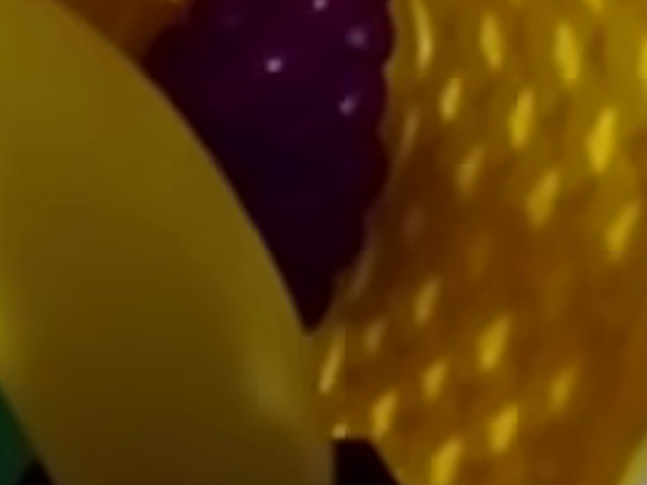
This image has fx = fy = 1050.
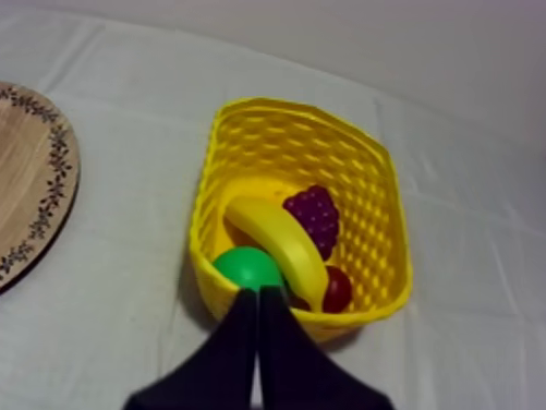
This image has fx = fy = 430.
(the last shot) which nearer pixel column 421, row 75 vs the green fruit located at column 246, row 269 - the green fruit located at column 246, row 269
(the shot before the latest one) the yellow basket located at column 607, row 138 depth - 18.4 centimeters
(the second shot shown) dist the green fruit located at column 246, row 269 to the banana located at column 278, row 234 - 4.3 centimeters
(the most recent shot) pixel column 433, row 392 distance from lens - 37.0 centimeters
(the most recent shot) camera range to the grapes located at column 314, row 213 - 40.2 centimeters
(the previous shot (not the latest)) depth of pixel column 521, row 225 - 20.0 centimeters
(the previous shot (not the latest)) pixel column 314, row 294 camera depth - 20.1 centimeters
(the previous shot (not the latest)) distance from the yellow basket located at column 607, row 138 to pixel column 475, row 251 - 3.8 centimeters
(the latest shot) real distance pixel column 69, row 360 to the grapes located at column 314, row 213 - 25.7 centimeters
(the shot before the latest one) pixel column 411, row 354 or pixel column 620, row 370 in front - pixel column 620, row 370
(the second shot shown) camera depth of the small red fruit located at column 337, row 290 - 36.5 centimeters
